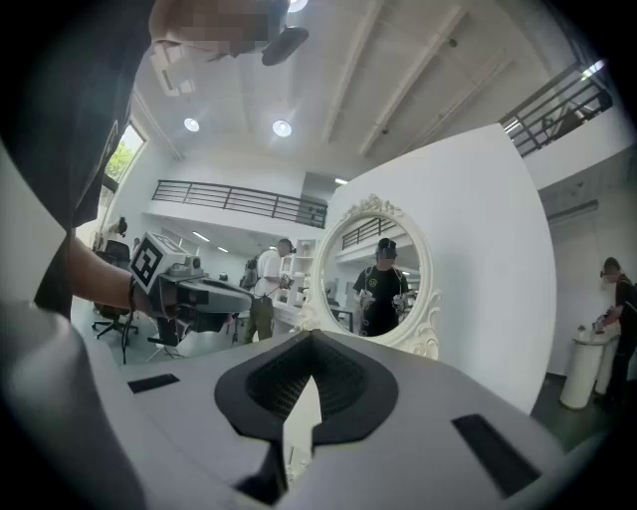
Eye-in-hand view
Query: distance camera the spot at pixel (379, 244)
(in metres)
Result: 0.718 metres.
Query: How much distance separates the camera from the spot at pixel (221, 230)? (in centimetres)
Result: 369.5 centimetres.
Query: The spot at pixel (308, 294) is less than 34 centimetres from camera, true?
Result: No.
